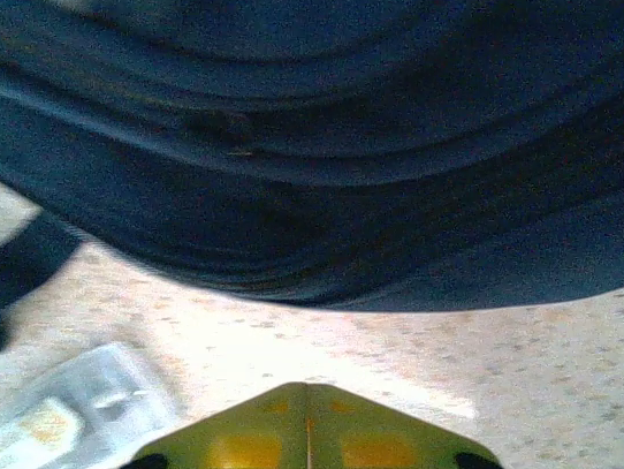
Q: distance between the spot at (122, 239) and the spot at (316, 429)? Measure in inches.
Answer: About 4.7 in.
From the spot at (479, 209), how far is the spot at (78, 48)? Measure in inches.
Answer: About 5.3 in.
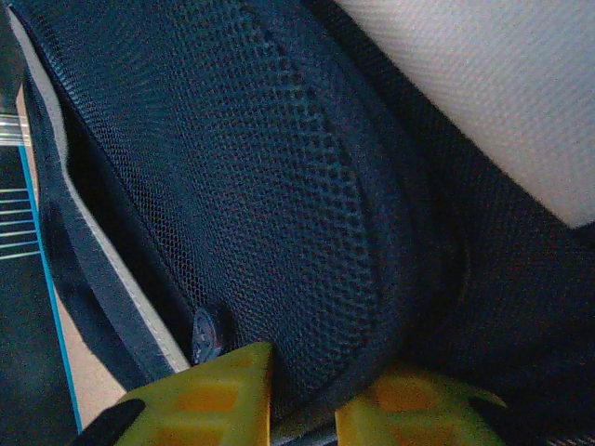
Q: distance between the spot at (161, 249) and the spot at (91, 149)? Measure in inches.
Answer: About 1.9 in.
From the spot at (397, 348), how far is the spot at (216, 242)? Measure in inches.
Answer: About 2.1 in.
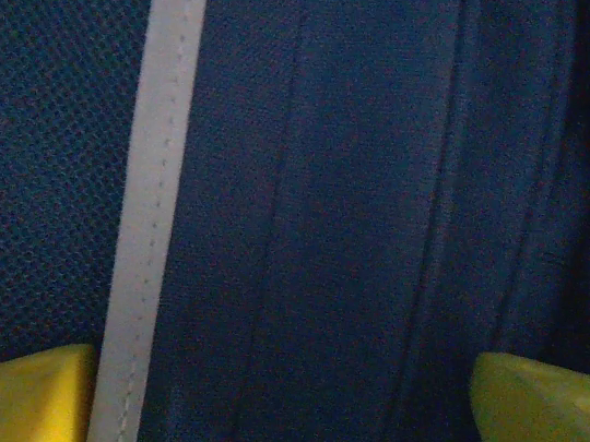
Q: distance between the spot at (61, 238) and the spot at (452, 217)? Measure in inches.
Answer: About 3.5 in.
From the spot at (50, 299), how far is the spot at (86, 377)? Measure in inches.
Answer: About 0.7 in.
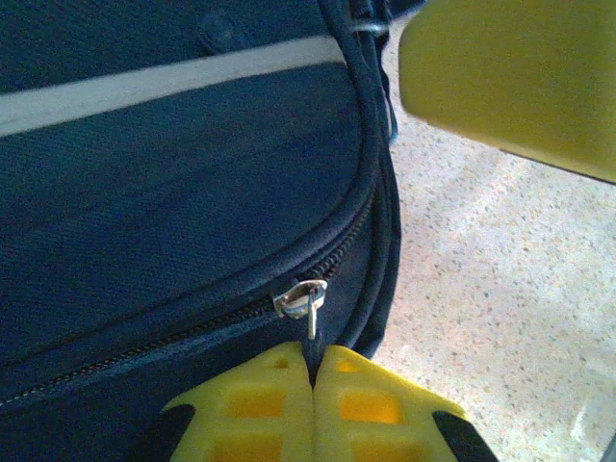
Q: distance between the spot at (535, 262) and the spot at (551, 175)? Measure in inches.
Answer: About 2.8 in.
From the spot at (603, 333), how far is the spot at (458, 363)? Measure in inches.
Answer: About 5.5 in.
